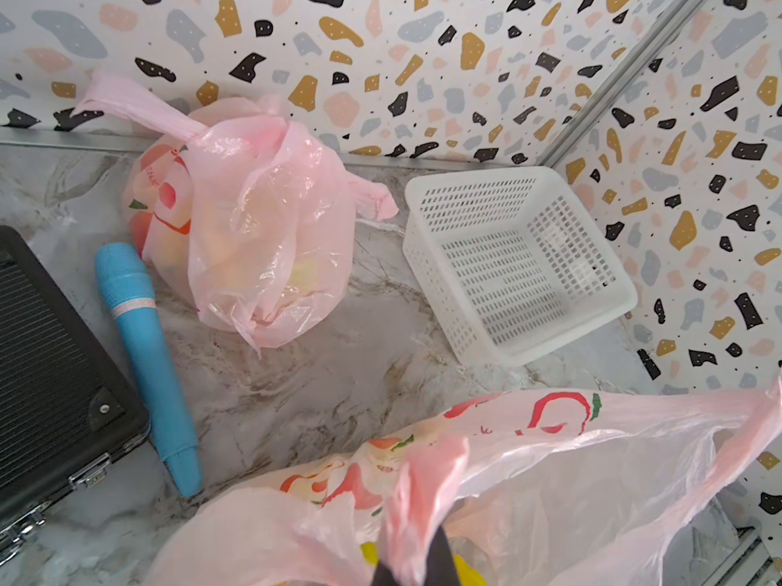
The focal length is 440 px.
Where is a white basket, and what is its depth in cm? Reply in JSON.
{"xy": [521, 276], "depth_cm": 74.4}
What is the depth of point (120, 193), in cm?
49.7
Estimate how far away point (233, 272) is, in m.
0.378
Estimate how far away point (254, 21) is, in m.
0.494
